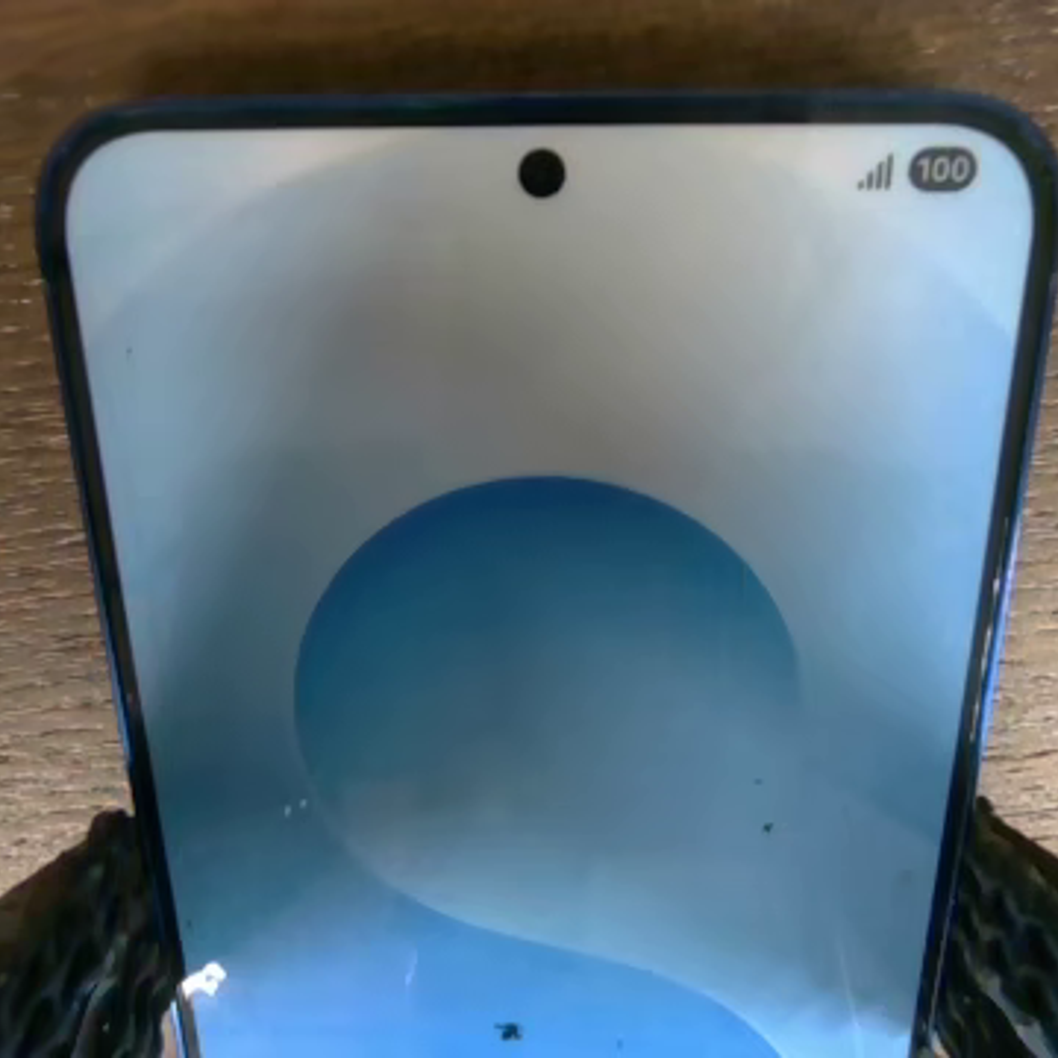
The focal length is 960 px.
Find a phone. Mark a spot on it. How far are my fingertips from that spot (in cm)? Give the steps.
Where the fingertips would meet: pixel (550, 868), depth ≈ 9.5 cm
Phone: pixel (553, 371), depth ≈ 7.0 cm
Ahead = object depth - fingertip depth = 7.0 - 9.5 = -2.5 cm
Right of the fingertips ≈ 0.0 cm
Down from the fingertips ≈ -4.5 cm
Distance = √(ahead² + right² + down²) = √((-2.5)² + 0.0² + (-4.5)²) = 5.1 cm
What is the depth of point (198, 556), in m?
0.07
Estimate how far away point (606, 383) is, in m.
0.07
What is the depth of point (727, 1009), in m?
0.09
